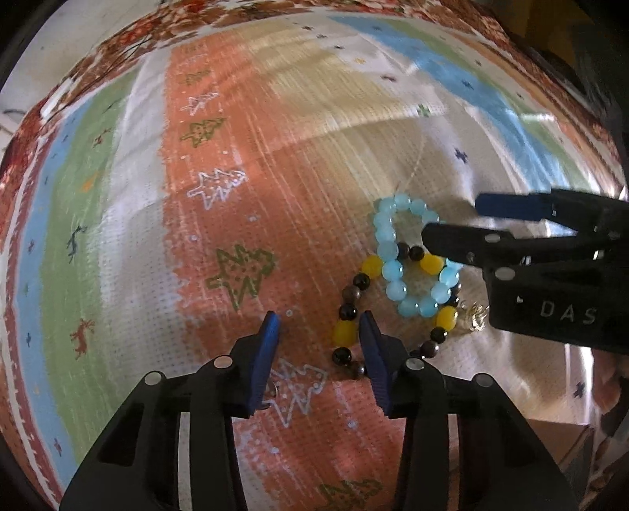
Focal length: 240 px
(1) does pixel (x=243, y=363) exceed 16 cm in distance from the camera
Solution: no
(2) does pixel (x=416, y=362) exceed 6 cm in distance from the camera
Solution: yes
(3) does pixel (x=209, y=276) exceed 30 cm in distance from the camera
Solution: no
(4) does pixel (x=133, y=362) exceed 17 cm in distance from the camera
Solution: no
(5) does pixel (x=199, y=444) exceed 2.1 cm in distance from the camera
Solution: yes
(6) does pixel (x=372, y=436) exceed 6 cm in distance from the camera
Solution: yes
